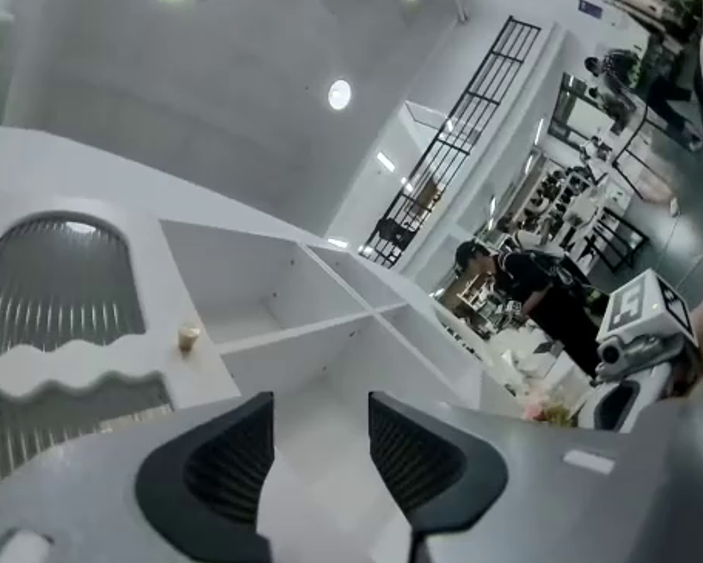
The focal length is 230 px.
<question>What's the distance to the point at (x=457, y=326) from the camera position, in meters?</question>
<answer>1.983 m.</answer>
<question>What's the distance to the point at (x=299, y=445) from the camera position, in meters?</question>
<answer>0.401 m.</answer>
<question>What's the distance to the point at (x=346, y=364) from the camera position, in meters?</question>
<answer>0.579 m.</answer>
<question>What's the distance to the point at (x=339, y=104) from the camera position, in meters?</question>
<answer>3.569 m.</answer>
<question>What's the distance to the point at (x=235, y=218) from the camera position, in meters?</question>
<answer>1.279 m.</answer>
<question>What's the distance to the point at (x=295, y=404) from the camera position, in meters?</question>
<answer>0.478 m.</answer>
